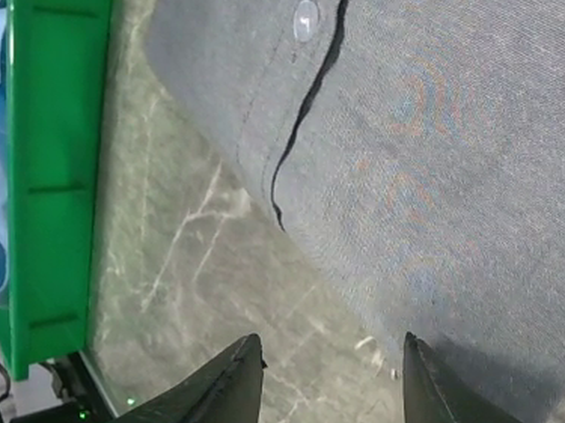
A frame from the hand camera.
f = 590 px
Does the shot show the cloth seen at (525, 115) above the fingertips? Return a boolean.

True.

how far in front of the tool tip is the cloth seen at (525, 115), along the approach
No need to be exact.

The cloth seen at (525, 115) is 0.03 m ahead.

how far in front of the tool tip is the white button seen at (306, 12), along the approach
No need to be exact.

The white button seen at (306, 12) is 0.09 m ahead.

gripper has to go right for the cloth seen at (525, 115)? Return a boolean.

True

